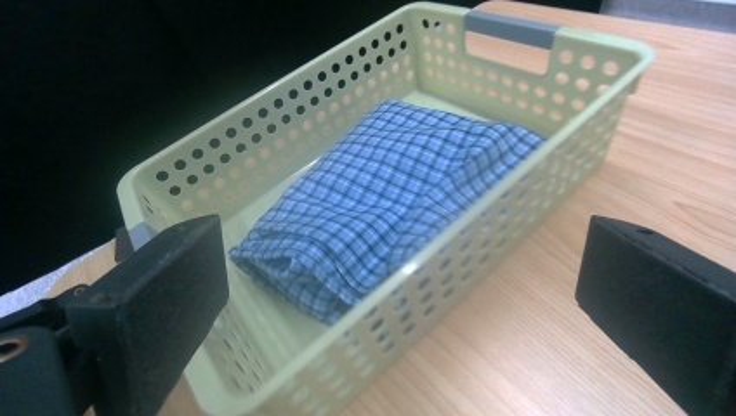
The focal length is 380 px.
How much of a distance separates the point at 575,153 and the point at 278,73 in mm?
1010

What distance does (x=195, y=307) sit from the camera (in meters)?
0.077

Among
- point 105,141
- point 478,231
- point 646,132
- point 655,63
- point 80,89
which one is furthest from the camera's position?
point 105,141

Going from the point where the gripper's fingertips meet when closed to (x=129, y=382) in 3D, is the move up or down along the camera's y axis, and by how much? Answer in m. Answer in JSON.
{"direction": "down", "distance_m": 0.019}

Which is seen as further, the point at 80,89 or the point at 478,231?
the point at 80,89

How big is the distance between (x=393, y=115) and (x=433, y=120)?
32 millimetres

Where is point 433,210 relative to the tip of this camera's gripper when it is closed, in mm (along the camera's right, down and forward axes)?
(29, -7, 102)

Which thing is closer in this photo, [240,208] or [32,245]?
[240,208]

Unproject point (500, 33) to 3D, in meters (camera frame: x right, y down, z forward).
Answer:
(0.101, -0.132, 0.283)

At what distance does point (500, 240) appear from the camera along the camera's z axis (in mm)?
217

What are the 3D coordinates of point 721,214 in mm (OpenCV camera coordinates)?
(213, 3, 225)

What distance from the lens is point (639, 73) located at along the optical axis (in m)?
0.206

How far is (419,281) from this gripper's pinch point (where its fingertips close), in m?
0.070

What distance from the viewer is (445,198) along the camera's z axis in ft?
0.743

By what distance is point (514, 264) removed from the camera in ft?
0.774

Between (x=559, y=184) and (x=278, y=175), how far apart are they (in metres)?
0.223

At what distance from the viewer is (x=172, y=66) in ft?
2.987

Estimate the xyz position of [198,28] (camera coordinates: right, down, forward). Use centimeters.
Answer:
(-40.5, -43.7, 90.4)

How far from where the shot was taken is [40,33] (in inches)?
29.18

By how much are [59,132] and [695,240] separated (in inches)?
43.01

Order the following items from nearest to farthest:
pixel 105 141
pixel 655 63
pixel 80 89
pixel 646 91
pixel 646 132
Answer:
pixel 646 132
pixel 646 91
pixel 655 63
pixel 80 89
pixel 105 141

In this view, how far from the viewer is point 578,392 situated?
0.601 feet

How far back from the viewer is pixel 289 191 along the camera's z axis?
0.267 metres

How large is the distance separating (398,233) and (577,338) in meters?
0.114

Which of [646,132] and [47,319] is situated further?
[646,132]

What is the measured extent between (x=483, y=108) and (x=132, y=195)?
0.283 metres

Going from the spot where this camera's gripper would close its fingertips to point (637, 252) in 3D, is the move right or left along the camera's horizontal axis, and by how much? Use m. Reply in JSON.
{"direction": "right", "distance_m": 0.046}
